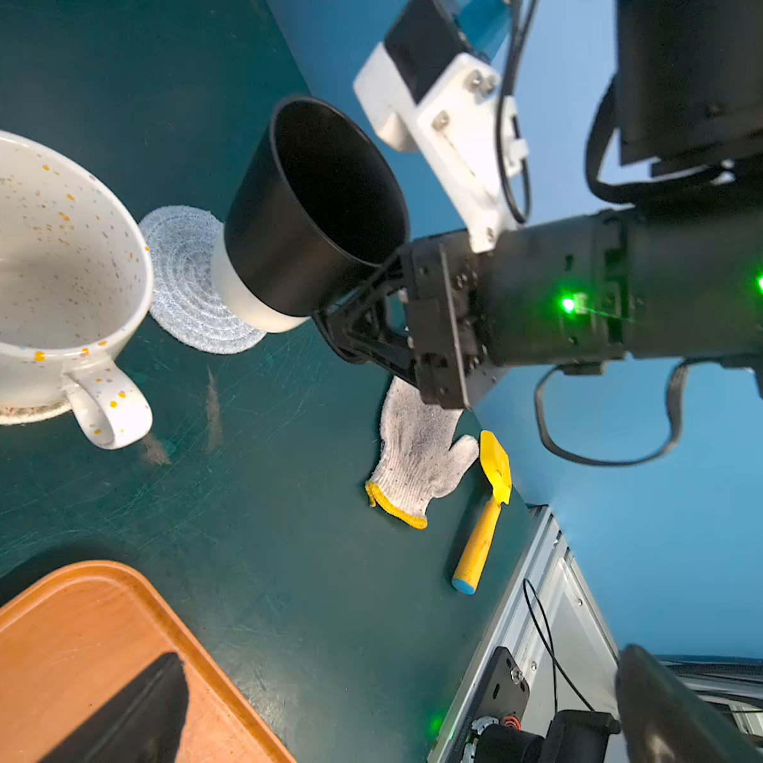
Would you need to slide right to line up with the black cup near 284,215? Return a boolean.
false
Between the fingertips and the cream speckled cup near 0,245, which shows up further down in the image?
the fingertips
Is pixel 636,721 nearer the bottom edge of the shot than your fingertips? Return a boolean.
true
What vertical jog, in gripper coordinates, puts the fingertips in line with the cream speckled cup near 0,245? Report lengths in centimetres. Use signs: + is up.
6.4
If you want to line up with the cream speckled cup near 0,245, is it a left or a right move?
left
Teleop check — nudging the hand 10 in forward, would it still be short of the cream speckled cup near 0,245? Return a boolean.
false
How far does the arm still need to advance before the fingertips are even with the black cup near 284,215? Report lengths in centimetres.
16.3
